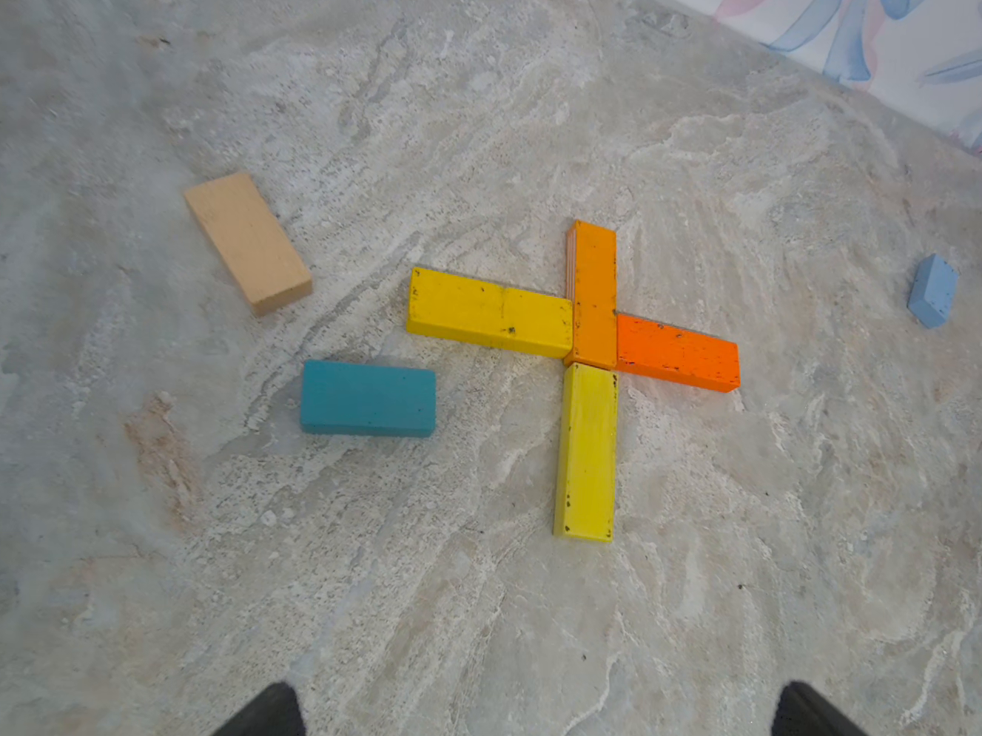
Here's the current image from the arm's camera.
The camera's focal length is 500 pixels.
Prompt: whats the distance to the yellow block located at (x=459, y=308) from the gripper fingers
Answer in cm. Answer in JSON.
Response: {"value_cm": 19.6}

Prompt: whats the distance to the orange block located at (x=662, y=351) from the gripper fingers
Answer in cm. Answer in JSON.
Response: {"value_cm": 23.3}

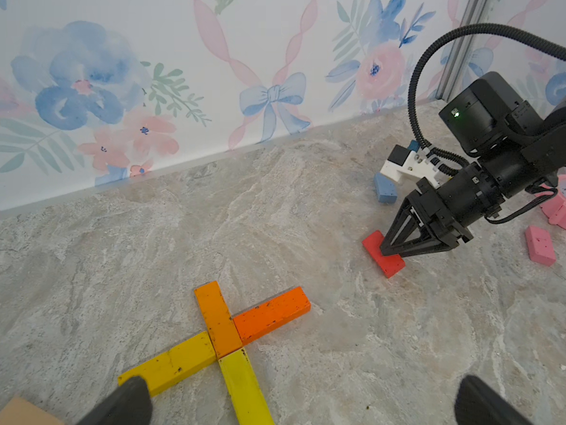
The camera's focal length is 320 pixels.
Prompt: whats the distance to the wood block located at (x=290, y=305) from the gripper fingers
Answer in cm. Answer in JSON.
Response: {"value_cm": 29.4}

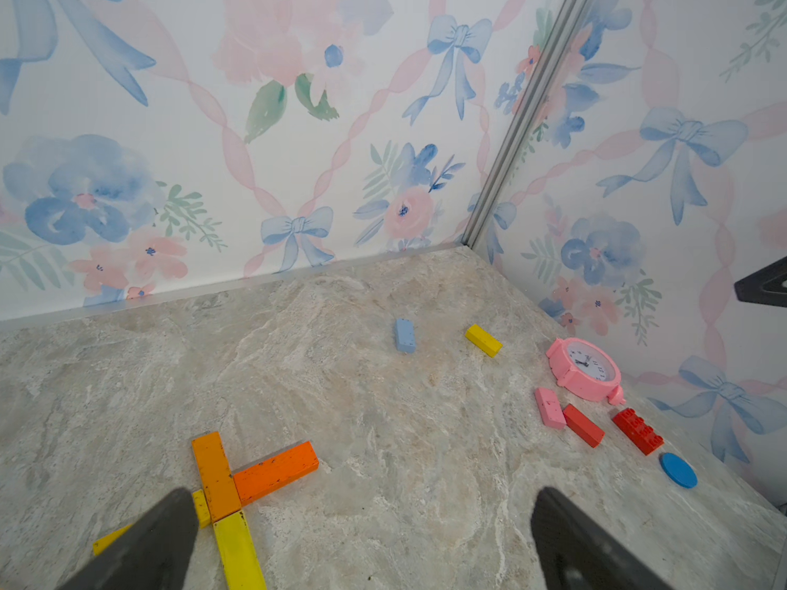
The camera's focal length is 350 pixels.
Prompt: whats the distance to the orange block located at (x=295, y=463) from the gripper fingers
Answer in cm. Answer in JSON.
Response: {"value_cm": 33.1}

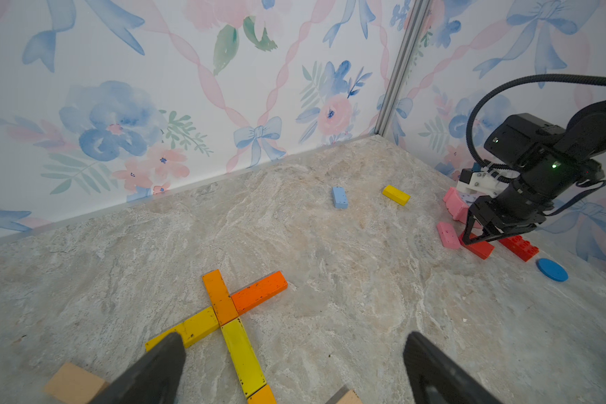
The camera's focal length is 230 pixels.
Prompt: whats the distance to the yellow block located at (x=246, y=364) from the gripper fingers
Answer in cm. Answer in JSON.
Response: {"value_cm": 25.4}

